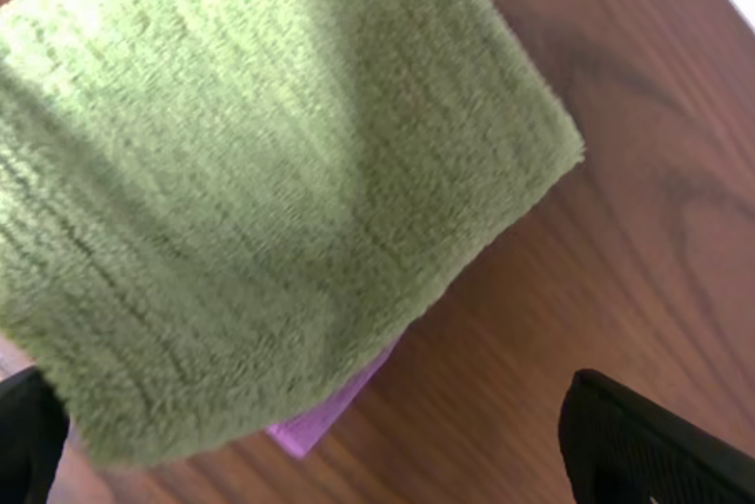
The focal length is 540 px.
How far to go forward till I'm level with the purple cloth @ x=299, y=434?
Around 54 mm forward.
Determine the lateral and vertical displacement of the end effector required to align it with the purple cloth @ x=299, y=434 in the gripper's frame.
Move 2 mm left and 72 mm down.
